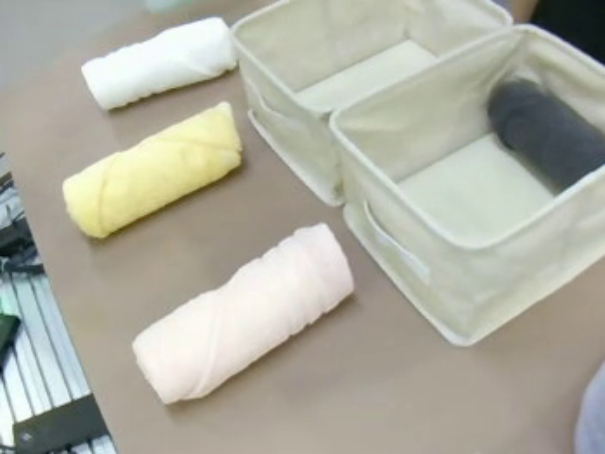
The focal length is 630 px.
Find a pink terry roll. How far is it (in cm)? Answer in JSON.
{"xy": [224, 330], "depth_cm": 56.6}
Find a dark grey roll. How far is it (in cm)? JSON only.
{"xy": [536, 125], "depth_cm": 62.6}
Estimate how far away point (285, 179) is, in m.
0.745
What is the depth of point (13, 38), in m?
2.955
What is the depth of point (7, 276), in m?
0.952
